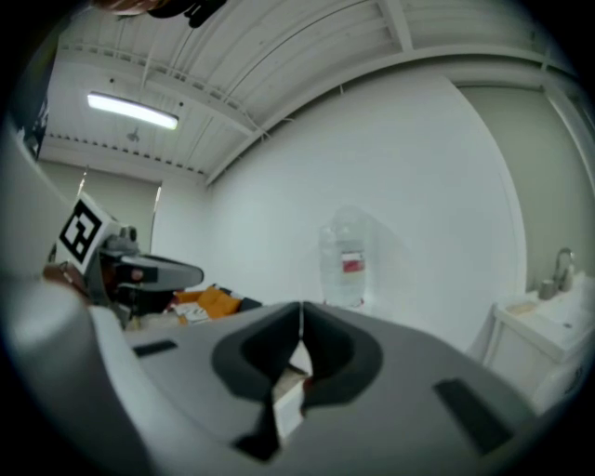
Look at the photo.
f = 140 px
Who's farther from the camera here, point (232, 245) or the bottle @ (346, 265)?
Point (232, 245) sits farther back.
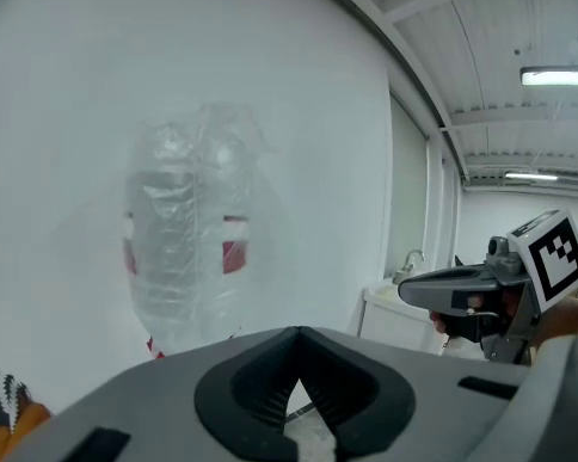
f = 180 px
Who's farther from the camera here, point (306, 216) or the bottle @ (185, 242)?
Point (306, 216) sits farther back.
